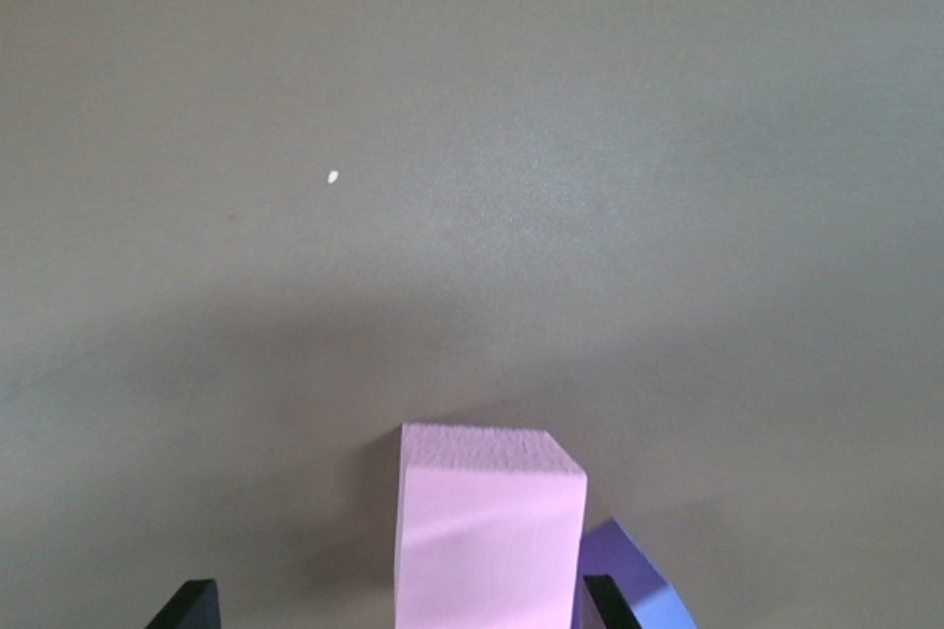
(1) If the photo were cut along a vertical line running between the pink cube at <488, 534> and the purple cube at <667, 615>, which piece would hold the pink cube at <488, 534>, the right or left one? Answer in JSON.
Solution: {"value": "left"}
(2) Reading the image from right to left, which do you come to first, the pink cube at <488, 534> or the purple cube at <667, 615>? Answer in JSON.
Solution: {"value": "the purple cube"}
